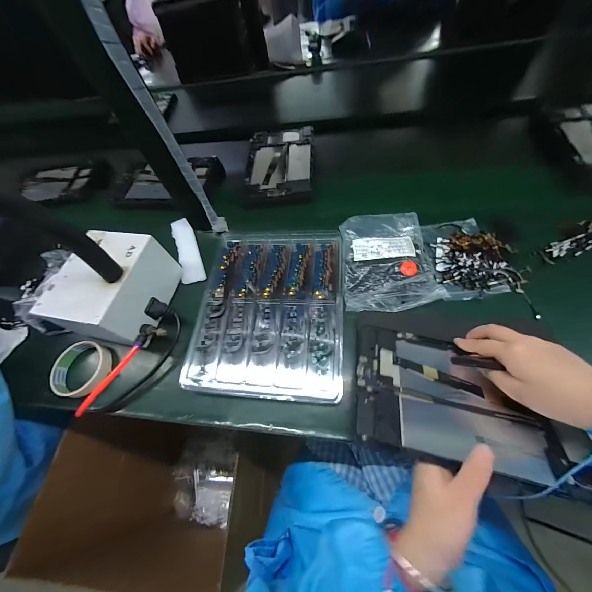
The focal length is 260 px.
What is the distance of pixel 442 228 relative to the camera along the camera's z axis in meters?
0.459

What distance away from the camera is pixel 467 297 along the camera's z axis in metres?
0.385

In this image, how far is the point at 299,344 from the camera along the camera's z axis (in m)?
0.367

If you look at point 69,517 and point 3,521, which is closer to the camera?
point 3,521

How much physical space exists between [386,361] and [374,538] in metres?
0.164

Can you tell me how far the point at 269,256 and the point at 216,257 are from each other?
0.306 ft

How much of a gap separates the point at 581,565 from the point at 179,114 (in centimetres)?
183.1

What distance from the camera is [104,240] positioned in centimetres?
41.9

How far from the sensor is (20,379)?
0.477 m

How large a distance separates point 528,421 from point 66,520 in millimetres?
851

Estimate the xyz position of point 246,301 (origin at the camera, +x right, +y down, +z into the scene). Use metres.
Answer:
(-0.079, 0.008, 0.413)

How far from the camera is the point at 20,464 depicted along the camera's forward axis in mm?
491

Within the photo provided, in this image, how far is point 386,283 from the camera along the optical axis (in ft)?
1.341

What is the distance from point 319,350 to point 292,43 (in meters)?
1.102

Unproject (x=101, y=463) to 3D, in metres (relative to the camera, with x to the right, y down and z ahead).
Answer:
(-0.466, 0.400, 0.620)

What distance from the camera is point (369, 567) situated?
218 mm

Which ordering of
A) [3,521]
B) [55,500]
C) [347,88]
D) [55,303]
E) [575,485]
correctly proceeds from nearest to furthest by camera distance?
[575,485], [55,303], [3,521], [55,500], [347,88]

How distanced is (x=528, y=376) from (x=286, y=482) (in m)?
0.464

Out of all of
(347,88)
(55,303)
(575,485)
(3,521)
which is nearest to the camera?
(575,485)

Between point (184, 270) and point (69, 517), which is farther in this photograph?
point (69, 517)

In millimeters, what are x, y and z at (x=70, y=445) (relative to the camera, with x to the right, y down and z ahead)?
(-500, 331, 574)

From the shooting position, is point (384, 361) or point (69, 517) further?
point (69, 517)

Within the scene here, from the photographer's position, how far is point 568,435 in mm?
243
